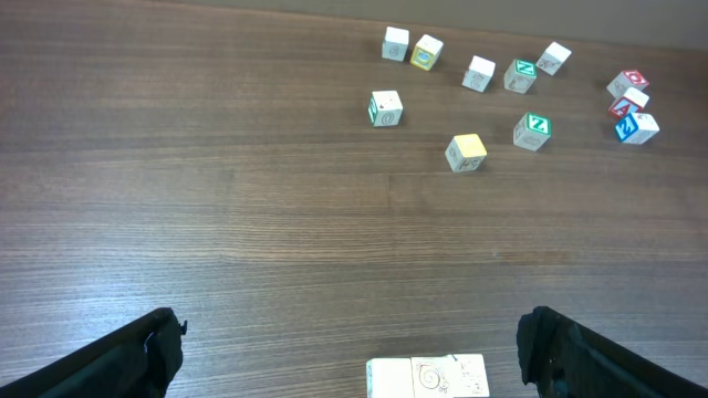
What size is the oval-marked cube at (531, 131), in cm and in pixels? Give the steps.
Physical span ~ 4.1 cm
Opposite edges: (515, 126), (550, 137)
Span in pixels = sqrt((550 - 515)**2 + (137 - 126)**2) = 37 px
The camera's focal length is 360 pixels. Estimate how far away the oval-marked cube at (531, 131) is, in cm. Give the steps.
Distance from the camera = focal length * physical span / span in pixels = 360 * 4.1 / 37 = 39.9 cm
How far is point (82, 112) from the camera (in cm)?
38.1
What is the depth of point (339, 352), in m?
0.298
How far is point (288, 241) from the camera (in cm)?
34.0
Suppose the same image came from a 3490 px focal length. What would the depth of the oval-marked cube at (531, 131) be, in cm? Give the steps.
Distance from the camera = focal length * physical span / span in pixels = 3490 * 4.1 / 37 = 386.7 cm
